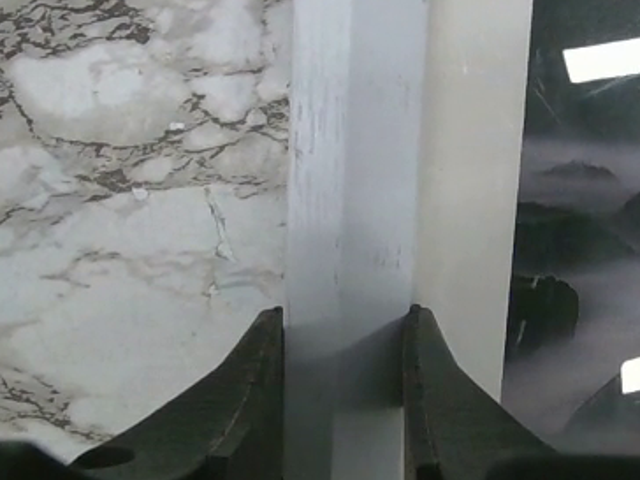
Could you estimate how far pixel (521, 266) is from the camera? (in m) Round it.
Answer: approximately 0.15 m
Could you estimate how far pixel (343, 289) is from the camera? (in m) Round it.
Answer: approximately 0.14 m
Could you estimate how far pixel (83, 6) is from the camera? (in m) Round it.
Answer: approximately 0.16 m
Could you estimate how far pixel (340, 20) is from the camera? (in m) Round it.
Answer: approximately 0.13 m
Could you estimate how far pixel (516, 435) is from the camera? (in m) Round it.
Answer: approximately 0.08 m
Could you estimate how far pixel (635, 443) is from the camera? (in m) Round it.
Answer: approximately 0.15 m
